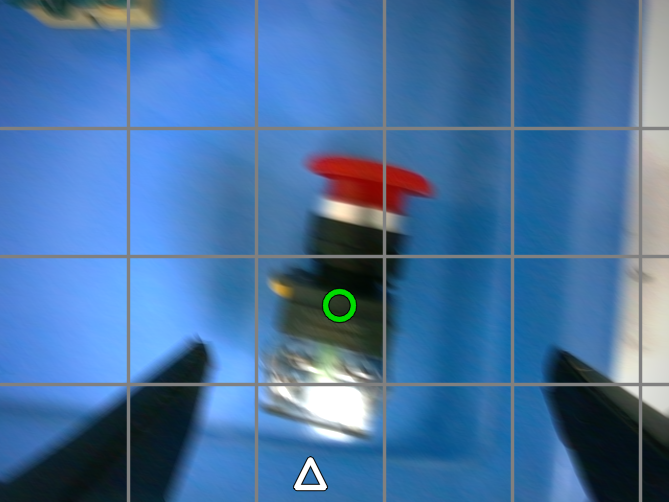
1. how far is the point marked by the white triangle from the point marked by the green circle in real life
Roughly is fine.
7 cm.
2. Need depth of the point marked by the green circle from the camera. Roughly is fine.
12 cm.
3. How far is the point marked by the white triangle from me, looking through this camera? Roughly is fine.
15 cm.
